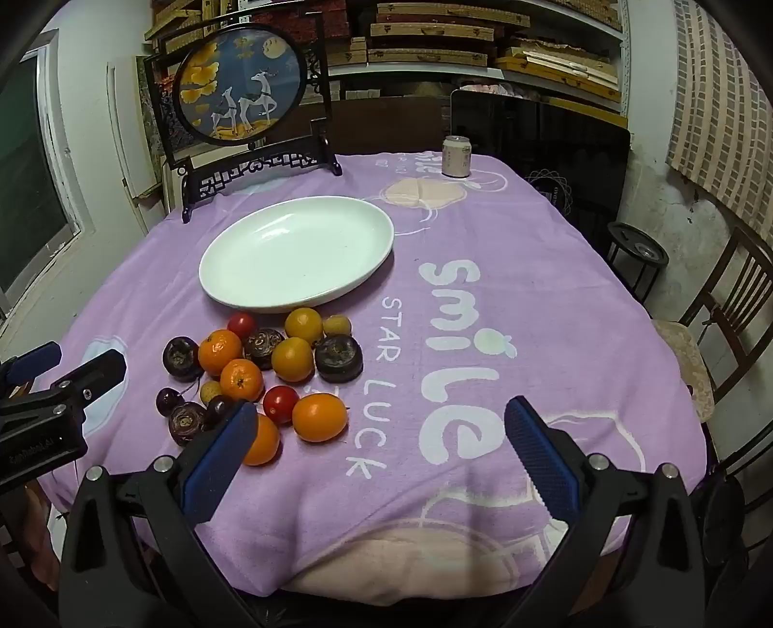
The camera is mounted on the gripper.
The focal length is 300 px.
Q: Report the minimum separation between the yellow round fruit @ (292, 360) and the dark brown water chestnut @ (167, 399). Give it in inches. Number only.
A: 4
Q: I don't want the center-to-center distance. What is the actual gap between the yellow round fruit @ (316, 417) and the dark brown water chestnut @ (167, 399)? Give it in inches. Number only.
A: 4
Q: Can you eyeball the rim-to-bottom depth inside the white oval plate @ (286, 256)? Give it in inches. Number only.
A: 1
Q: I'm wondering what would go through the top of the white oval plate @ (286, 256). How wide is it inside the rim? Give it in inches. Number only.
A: 10
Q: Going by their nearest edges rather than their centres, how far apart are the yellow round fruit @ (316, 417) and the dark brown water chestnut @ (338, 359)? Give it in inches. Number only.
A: 1
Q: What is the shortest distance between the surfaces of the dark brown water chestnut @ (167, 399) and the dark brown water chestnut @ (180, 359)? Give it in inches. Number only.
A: 1
